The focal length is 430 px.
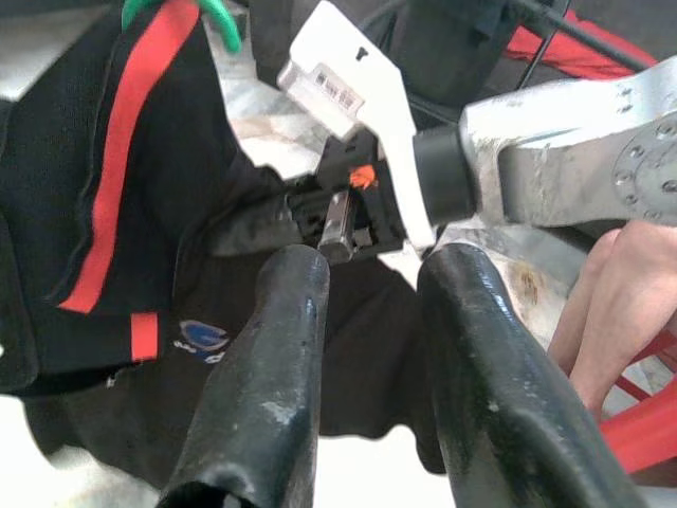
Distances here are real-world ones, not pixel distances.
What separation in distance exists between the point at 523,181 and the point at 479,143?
0.024m

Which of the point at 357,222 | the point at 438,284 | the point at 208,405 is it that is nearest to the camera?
the point at 208,405

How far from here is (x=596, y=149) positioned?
15.9 cm

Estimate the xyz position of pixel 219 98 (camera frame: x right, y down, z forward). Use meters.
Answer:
(-0.057, -0.073, 0.198)

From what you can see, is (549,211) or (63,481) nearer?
(549,211)

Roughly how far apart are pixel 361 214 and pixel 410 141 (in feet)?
0.136

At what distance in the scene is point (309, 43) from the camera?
16.5 cm

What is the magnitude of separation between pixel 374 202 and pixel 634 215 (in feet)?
0.346

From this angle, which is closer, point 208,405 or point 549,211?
point 208,405

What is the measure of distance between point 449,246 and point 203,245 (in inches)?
6.75

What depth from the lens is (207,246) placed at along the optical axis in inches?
9.46

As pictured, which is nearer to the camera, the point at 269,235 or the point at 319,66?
the point at 319,66

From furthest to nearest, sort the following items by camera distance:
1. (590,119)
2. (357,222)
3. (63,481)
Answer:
(63,481) → (357,222) → (590,119)

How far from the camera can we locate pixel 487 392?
0.207 feet

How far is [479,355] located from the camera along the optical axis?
0.215ft

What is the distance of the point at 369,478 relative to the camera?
2.689 ft

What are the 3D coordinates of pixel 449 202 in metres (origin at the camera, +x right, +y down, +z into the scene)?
(0.050, -0.024, 0.194)

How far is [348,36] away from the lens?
0.169 meters

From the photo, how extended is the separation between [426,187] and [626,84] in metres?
0.087

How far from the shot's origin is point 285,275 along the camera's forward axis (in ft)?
0.277

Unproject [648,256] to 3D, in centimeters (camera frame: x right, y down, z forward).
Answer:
(47.0, 0.3, 64.0)

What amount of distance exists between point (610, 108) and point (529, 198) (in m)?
0.044

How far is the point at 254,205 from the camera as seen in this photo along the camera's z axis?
0.734ft
